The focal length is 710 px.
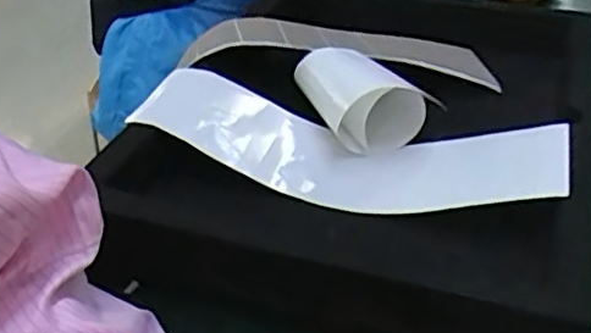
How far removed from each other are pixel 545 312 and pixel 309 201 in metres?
0.18

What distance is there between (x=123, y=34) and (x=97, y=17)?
2.94 inches

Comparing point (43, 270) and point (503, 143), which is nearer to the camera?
point (43, 270)

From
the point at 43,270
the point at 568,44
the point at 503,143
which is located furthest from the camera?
the point at 568,44

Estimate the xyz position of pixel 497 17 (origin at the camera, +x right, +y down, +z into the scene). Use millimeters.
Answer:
(188, -139, 685)

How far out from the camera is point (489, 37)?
2.201 feet

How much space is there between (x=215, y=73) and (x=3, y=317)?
0.930 feet

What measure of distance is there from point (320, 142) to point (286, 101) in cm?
4.3

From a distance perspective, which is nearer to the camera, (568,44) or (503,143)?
(503,143)

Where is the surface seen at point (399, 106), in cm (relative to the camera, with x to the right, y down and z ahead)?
(7.3, -4.2, 50.6)

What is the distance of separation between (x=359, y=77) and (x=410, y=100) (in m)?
0.04

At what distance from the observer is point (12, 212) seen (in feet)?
0.90

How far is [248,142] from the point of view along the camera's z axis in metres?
0.51

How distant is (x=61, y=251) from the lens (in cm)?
32.6

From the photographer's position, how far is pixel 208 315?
0.40 meters

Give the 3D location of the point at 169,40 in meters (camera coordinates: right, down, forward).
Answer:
(-0.173, -0.171, 0.967)

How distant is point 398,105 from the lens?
0.51m

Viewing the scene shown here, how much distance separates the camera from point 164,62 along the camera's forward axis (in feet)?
3.22

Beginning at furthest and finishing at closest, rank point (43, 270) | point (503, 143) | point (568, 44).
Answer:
1. point (568, 44)
2. point (503, 143)
3. point (43, 270)

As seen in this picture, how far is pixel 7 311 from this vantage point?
0.30 meters

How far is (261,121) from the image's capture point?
0.53 m

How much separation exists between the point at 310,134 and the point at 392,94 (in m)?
0.07
